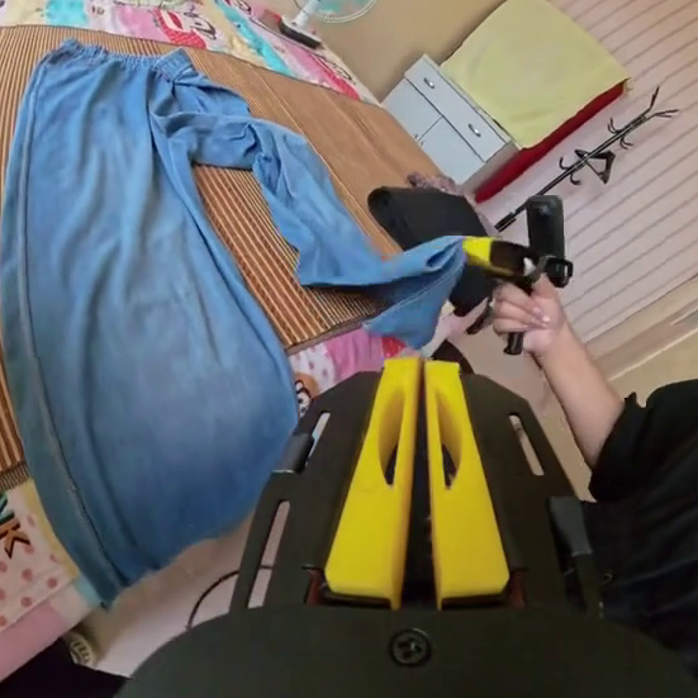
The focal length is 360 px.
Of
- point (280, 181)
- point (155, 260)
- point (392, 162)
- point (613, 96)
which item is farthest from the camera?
point (613, 96)

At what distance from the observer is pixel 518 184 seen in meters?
2.302

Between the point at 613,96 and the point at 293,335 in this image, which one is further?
the point at 613,96

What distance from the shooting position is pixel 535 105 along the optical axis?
183.8cm

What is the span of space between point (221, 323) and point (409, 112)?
95.95 inches

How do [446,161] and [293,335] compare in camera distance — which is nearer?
[293,335]

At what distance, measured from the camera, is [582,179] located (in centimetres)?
204.0

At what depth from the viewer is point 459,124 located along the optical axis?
6.576ft

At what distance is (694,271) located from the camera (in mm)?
1786

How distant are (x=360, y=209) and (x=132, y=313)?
56.0cm

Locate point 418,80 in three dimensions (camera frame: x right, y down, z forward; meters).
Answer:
(0.381, -1.858, 2.047)

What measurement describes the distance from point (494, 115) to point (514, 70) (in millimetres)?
384

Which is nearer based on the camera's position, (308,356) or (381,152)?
(308,356)

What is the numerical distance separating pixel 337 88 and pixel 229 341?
1257 millimetres

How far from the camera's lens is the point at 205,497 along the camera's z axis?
0.318m

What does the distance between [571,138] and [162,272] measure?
2.784m

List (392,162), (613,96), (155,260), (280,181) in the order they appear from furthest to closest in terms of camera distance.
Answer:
(613,96) > (392,162) > (280,181) > (155,260)

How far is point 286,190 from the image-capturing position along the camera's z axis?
1.942 feet

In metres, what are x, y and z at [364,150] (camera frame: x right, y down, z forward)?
(0.023, -0.579, 0.963)

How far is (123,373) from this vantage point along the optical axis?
290 mm

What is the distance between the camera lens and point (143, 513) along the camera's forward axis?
0.264 metres

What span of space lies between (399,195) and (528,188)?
6.784 ft

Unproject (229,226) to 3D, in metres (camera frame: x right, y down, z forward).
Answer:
(-0.177, -0.176, 0.498)
